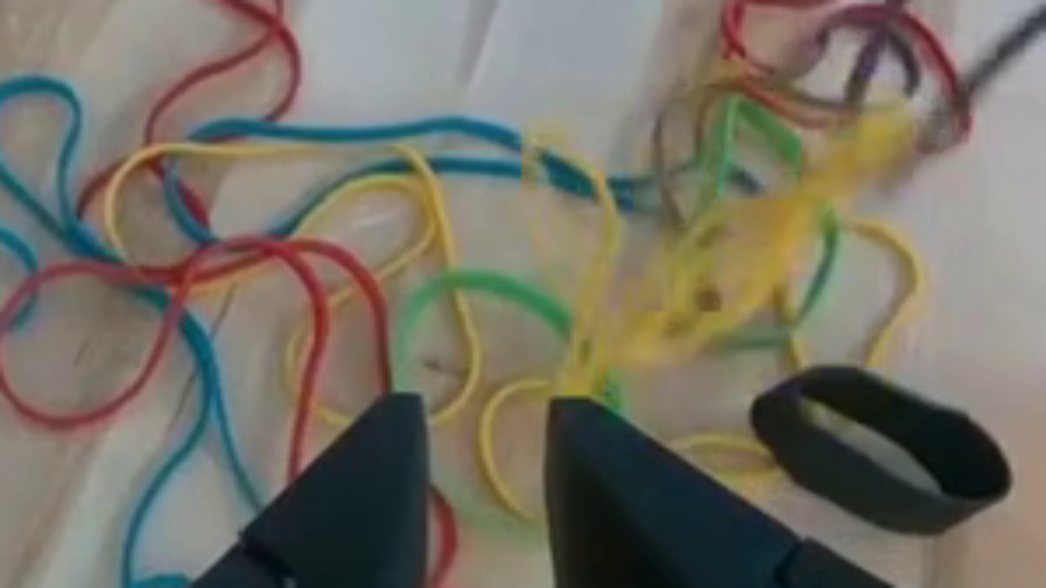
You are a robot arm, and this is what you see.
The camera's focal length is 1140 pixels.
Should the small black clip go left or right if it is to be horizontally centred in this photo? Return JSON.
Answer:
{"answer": "left"}
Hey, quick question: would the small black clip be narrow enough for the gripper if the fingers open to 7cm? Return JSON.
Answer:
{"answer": true}
